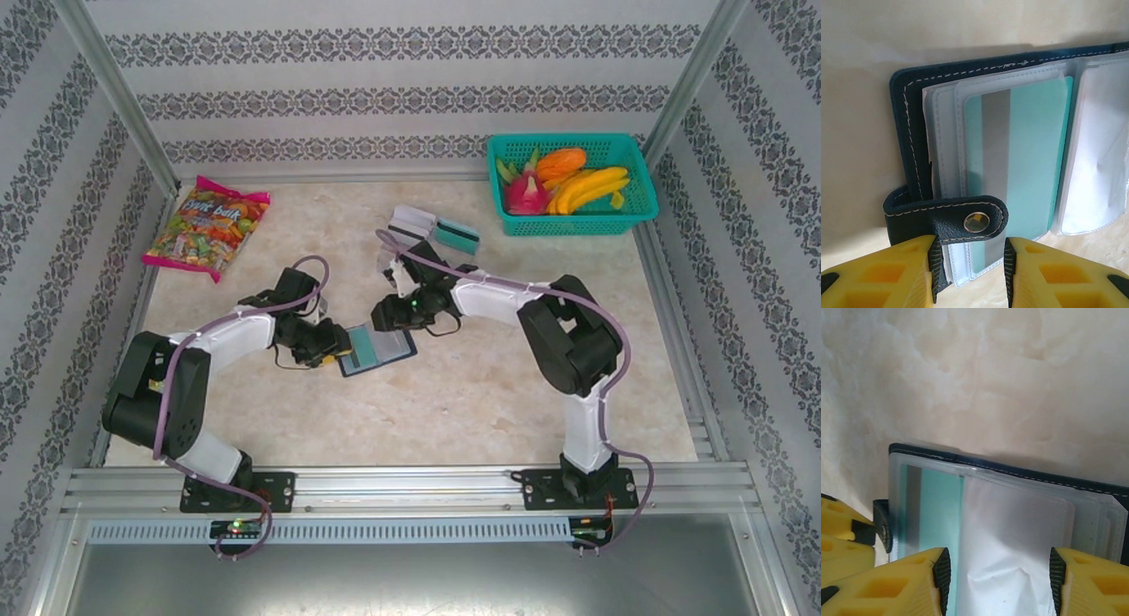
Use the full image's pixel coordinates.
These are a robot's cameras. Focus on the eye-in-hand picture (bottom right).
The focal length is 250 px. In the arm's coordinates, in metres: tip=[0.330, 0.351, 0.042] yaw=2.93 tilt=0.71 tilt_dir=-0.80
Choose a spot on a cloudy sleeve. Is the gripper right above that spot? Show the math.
Cloudy sleeve: pixel (1011, 539)
Going straight down, the gripper lands at: (1020, 547)
Error right in the image: about -0.005 m
Error up in the image: about 0.002 m
Image right, in the arm's axes = (cos(yaw), sin(yaw)) = (cos(2.93), sin(2.93)) = (-0.978, 0.210)
Image up, in the arm's axes = (-sin(yaw), cos(yaw)) = (-0.210, -0.978)
Move = error right * image right + error up * image up = -0.005 * (-0.978, 0.210) + 0.002 * (-0.210, -0.978) = (0.004, -0.003) m
Target = tip + move = (0.330, 0.351) + (0.004, -0.003) = (0.334, 0.348) m
Length of the move = sqrt(0.004^2 + (-0.003)^2) = 0.005 m
Lined up (within 0.02 m)? 0.005 < 0.02, so yes
